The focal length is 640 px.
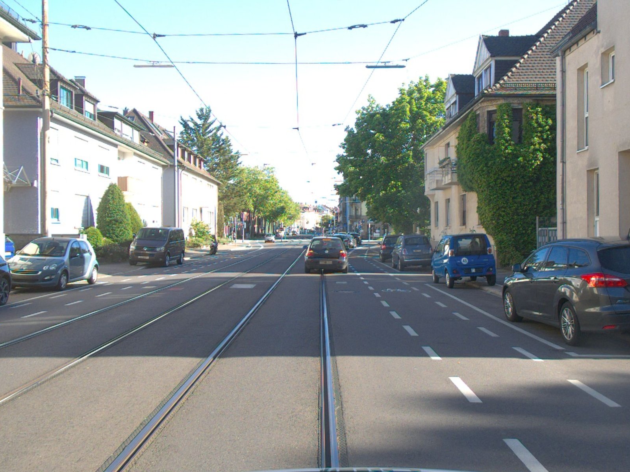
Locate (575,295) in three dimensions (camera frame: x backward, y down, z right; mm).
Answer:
(-8868, 809, 3676)

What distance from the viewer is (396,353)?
817 cm

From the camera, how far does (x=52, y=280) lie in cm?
1861

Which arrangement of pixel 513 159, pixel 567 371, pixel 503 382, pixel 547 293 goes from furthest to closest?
pixel 513 159 → pixel 547 293 → pixel 567 371 → pixel 503 382

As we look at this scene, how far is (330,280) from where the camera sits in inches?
826

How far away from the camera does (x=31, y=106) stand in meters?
29.6

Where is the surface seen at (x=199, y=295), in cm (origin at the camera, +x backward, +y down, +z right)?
(-1611, 142, -291)

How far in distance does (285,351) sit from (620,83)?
1106cm

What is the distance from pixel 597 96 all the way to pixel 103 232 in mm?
27508

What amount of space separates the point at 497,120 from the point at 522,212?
379 centimetres

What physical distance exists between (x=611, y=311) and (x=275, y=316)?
240 inches

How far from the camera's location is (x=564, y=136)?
59.4ft

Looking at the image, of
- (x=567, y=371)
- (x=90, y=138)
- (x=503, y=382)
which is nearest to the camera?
(x=503, y=382)

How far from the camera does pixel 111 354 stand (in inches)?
328

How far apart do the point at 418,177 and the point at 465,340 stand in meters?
34.4

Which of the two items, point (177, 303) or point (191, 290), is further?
point (191, 290)

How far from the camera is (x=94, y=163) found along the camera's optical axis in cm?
3747

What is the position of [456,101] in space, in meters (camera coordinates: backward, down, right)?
(-36.13, -7.36, 8.14)

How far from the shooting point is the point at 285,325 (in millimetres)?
10753

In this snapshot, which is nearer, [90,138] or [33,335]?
[33,335]

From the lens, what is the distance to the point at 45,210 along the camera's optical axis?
101ft

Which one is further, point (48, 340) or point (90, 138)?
point (90, 138)

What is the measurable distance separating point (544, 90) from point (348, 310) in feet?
57.2
